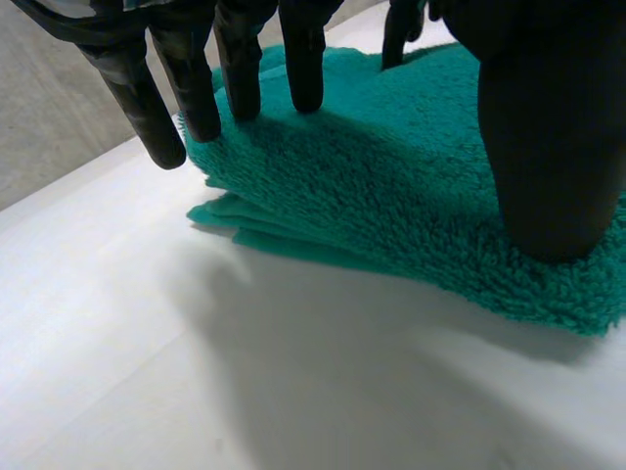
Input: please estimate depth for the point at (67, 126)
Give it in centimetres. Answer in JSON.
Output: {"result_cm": 56.8}
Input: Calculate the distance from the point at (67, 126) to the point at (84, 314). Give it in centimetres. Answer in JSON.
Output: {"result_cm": 48.7}
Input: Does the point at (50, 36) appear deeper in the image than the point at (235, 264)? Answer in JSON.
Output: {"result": true}
